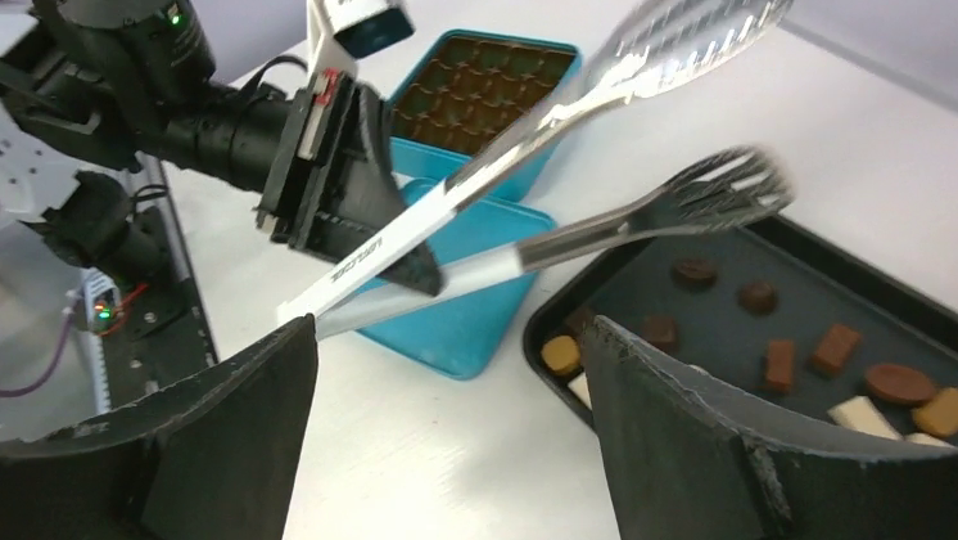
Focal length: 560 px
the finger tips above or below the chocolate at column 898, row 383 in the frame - Above.
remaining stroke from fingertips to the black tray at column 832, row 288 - 18.0 centimeters.
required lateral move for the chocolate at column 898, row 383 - Right.
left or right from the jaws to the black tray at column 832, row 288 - Right.
